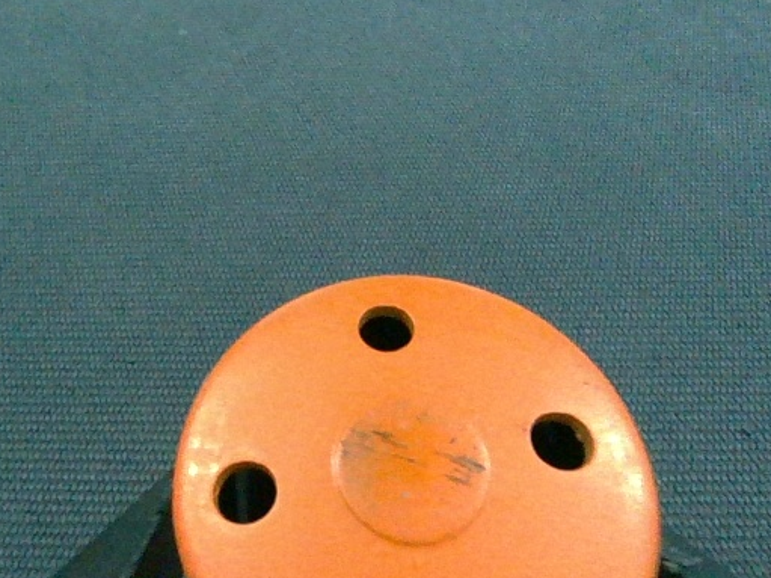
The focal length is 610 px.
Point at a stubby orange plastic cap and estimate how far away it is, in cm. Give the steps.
Pixel: (415, 500)
Edge pixels: (175, 486), (655, 486)
Size in the image = 655 - 175 = 480 px
Real size ≈ 5.5 cm
Depth = focal length * real size / size in the image = 610 * 5.5 / 480 = 7.0 cm
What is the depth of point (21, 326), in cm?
16.2
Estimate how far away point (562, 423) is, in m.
0.073
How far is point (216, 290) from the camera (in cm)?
16.7
